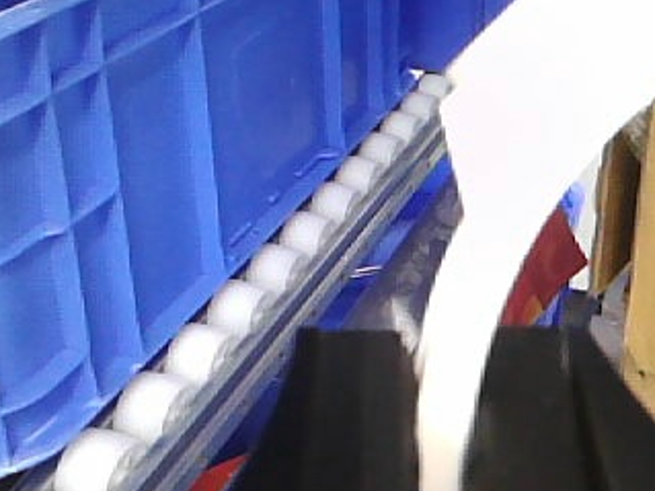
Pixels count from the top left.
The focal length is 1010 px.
- camera proximity the spot at column 212, row 17 vs the roller-fed blue bin @ column 95, row 60: the roller-fed blue bin @ column 95, row 60
- viewer distance to the spot at column 614, row 103: 10.3 cm
- camera-nearest of the spot at column 460, row 272 and the spot at column 651, row 331: the spot at column 460, row 272
- camera depth of the spot at column 298, row 44: 51.5 cm
- range to the spot at column 348, row 340: 10.8 cm
- the spot at column 651, row 331 to the roller-fed blue bin @ column 95, row 60 dist: 22.4 cm
- the spot at column 265, row 370 camera distance: 49.4 cm
